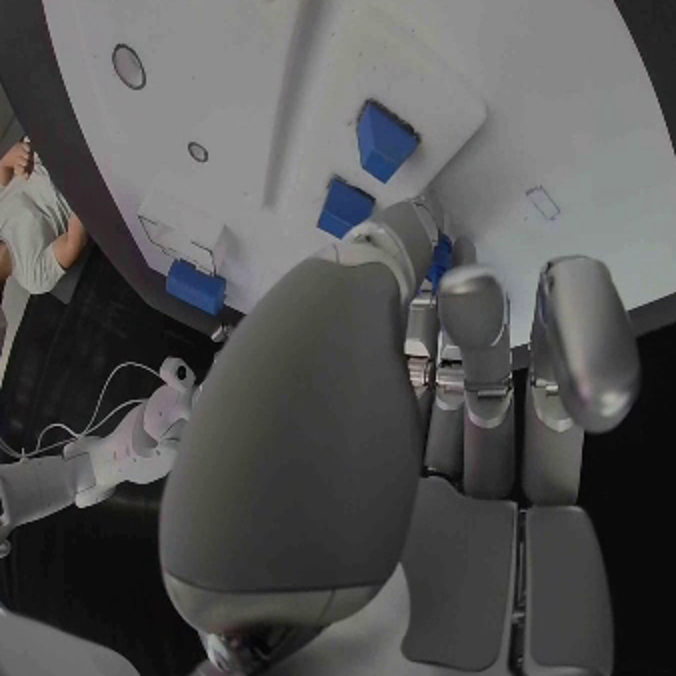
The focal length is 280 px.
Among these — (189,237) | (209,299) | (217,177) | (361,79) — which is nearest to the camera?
(361,79)

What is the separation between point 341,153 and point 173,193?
0.145 m

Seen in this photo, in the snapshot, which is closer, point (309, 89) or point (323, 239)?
point (309, 89)

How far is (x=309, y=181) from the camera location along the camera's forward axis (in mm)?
118

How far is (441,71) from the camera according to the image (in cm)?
6.4

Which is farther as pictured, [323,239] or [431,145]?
[323,239]

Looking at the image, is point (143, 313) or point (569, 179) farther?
point (143, 313)

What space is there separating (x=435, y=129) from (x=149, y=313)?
5.418 ft

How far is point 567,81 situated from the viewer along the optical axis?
4.9 centimetres

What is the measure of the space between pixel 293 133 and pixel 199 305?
0.209 metres

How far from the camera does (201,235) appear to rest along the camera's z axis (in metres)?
0.179

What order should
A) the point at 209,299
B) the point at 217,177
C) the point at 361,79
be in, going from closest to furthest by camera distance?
1. the point at 361,79
2. the point at 217,177
3. the point at 209,299

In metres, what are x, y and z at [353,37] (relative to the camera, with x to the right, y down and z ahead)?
(0.002, -0.073, 0.062)

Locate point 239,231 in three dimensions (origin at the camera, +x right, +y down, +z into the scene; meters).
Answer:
(-0.074, -0.062, 0.188)

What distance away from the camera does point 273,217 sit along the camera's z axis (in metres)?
0.163

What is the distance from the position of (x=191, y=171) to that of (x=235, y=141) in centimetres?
4.5

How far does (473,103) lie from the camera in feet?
0.220

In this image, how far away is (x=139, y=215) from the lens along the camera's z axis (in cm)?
16.5

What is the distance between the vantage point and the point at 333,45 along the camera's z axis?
70 millimetres

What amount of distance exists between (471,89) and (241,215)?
0.494 feet

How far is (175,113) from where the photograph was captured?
0.100m

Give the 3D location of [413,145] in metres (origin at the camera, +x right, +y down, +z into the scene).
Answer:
(0.025, -0.054, 0.082)

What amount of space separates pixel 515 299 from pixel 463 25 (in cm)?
13.9
